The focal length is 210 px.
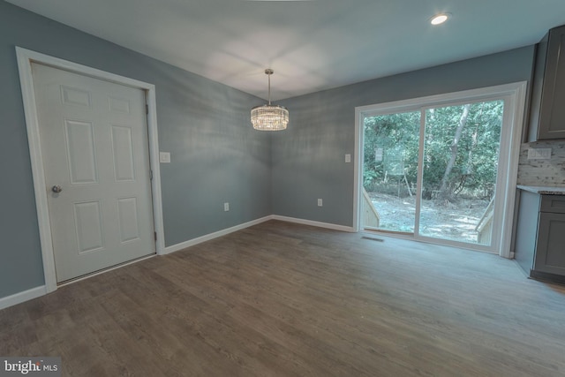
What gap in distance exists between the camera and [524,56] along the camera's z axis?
7.63ft

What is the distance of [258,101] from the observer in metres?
4.02

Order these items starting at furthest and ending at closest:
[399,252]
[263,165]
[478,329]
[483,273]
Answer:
[263,165], [399,252], [483,273], [478,329]

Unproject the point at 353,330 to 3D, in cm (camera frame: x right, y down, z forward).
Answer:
(50, 99, 147)

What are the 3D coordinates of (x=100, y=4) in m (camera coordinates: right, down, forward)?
(-1.46, -1.47, 1.69)

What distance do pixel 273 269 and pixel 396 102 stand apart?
2.85 m

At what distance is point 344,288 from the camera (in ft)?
6.49

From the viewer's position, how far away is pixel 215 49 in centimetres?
233

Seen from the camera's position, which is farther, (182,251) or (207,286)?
(182,251)

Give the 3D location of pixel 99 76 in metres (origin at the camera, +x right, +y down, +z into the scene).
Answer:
(-1.86, -1.14, 2.15)

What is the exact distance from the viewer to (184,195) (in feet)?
9.65

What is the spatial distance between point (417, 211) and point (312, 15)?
2.83 m

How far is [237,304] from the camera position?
5.81ft

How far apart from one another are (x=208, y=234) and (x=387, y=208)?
2.88 m

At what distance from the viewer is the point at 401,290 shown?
192 cm

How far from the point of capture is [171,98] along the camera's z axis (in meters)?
2.72

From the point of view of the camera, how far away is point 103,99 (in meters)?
2.21

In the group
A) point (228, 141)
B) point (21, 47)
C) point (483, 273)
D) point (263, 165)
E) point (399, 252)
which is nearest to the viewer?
point (21, 47)

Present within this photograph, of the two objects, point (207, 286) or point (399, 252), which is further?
point (399, 252)

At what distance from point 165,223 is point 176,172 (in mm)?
685

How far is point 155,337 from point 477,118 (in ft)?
13.3

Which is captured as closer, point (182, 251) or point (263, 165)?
point (182, 251)

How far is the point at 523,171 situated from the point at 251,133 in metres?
3.74
